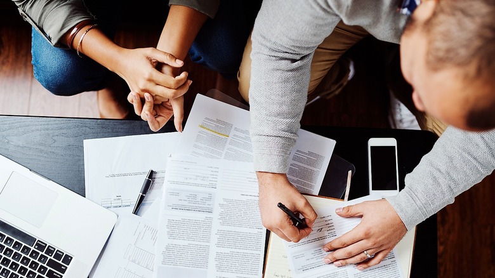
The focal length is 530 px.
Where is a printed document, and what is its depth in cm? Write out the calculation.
Pixel: (236, 144)
Edge pixels: (188, 121), (326, 167)
Size in pixels = √((326 − 188)² + (167 − 121)²) = 145 px
Real size ≈ 29.7 cm
Distance = focal length × real size / size in pixels = 530 × 29.7 / 145 = 108.6 cm
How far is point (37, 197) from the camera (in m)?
1.04
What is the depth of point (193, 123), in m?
1.07
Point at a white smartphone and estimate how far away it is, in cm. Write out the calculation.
Pixel: (382, 166)
Edge pixels: (381, 138), (384, 197)
Size in pixels = √((384 − 381)² + (197 − 138)²) = 59 px
Real size ≈ 11.9 cm
Distance = focal length × real size / size in pixels = 530 × 11.9 / 59 = 106.9 cm
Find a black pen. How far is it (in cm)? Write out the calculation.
Pixel: (143, 191)
Edge pixels: (134, 213), (152, 170)
Size in pixels = √((152 − 134)² + (213 − 170)²) = 47 px
Real size ≈ 9.4 cm
Distance = focal length × real size / size in pixels = 530 × 9.4 / 47 = 106.0 cm
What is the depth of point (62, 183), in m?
1.06
